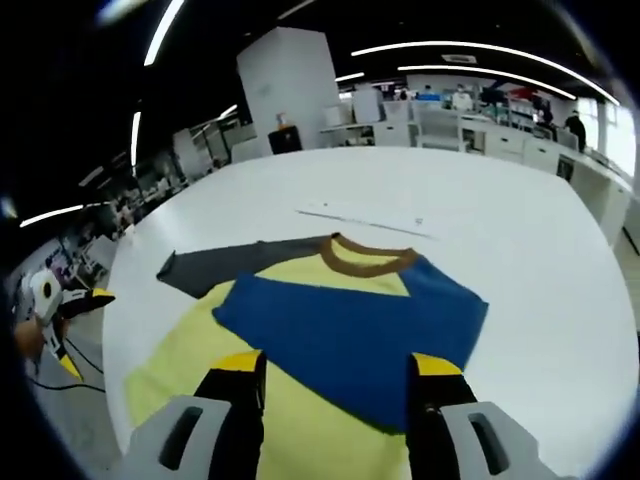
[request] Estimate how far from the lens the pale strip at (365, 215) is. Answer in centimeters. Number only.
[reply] 36.9
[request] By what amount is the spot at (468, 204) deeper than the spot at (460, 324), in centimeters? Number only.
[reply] 15.7
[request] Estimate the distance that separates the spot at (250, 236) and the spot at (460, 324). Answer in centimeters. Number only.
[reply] 38.9
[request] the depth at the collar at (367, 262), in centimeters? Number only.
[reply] 26.8
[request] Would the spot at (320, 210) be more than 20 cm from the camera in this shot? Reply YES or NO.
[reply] YES
